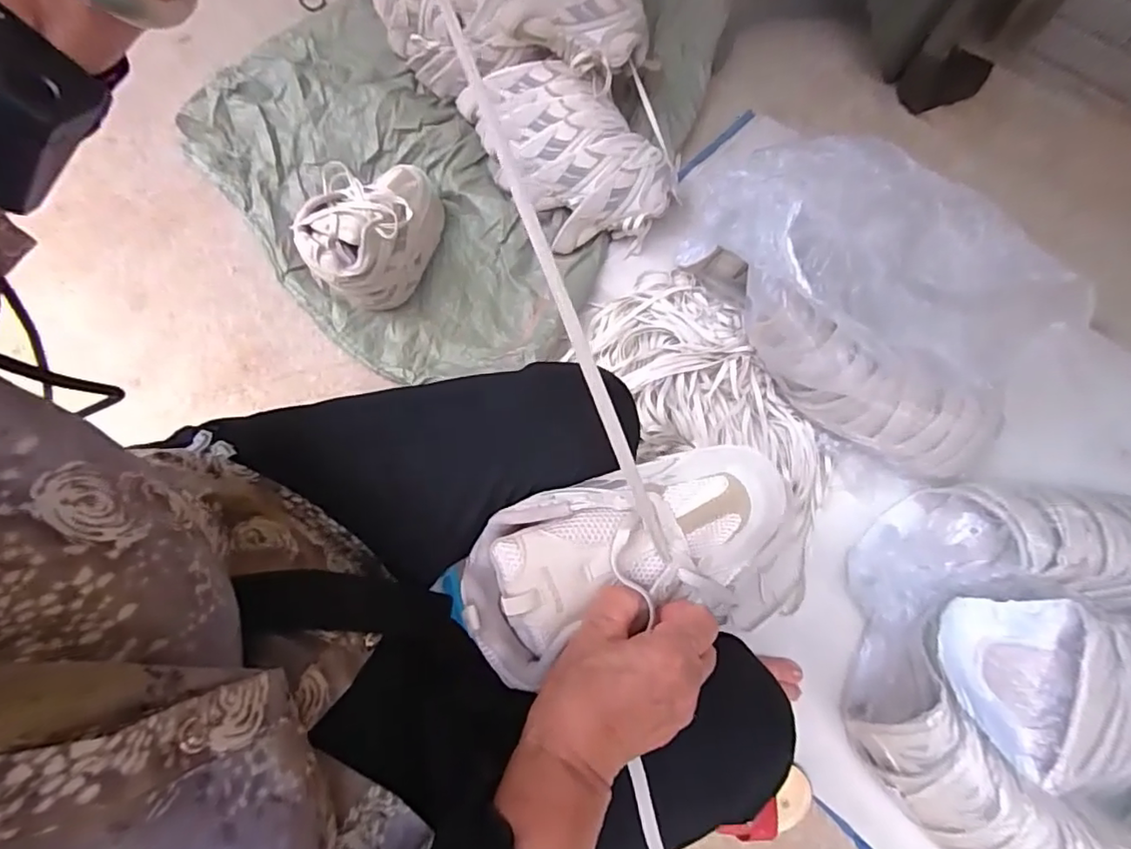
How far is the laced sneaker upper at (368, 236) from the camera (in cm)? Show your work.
Opposite edges: (291, 229), (443, 229)
Real span ≈ 21.7 cm
Span in pixels = 443 − 291 = 152 px
Focal length ≈ 590 px
Depth = focal length × real span / span in pixels = 590 × 21.7 / 152 = 84.2 cm
